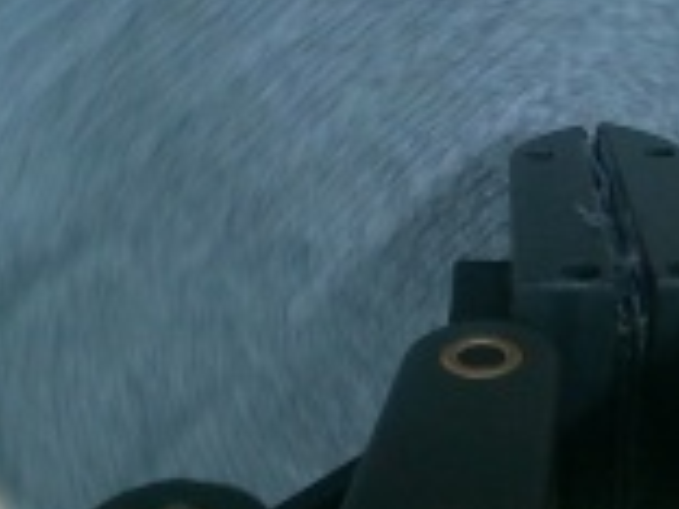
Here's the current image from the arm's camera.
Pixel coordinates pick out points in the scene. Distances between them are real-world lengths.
Any idea how far point (115,128) is from point (180,445)? 3.7 centimetres.
From the viewpoint of this shot, is point (180,445) under 7 centimetres away? Reply YES or NO. NO.
Depth reading at point (241,302)? 11.4 centimetres.
How far away from the viewer does point (115,128) sit? 11.6 centimetres.
